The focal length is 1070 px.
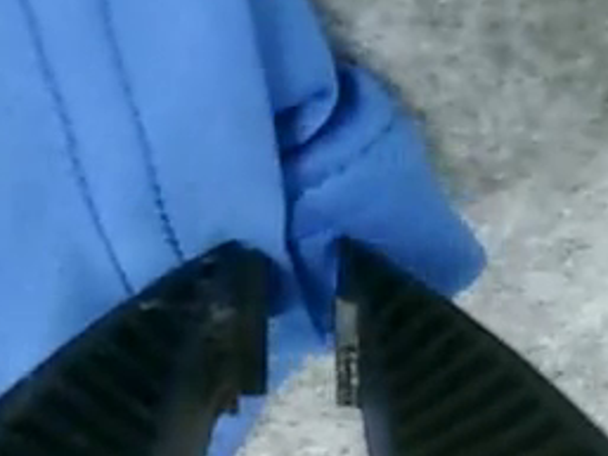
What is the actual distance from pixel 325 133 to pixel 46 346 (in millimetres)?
52

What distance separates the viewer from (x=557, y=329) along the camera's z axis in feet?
0.525

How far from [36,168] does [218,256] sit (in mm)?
24

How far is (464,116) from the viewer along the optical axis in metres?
0.127

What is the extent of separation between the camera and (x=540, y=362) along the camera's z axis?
0.547ft

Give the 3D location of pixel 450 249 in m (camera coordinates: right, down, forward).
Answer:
(0.019, 0.003, 0.141)

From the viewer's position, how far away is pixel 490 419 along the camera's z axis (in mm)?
101

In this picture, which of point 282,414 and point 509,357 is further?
point 282,414

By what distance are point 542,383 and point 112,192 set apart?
0.055m

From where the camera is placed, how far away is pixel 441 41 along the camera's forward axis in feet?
0.390

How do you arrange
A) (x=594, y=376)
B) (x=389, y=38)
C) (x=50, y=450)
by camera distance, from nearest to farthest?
(x=50, y=450)
(x=389, y=38)
(x=594, y=376)

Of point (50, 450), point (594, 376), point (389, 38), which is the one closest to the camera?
point (50, 450)

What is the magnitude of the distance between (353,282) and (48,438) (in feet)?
0.135

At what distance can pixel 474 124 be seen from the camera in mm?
128

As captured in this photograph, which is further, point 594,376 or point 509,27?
point 594,376

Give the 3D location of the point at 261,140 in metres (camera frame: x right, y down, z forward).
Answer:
(-0.005, -0.010, 0.119)

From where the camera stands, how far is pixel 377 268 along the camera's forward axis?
0.414ft

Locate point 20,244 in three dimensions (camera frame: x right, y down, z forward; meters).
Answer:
(-0.035, 0.002, 0.135)

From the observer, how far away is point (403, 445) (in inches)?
3.94

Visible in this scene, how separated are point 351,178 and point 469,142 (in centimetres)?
1.6

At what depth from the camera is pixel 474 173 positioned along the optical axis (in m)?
0.135
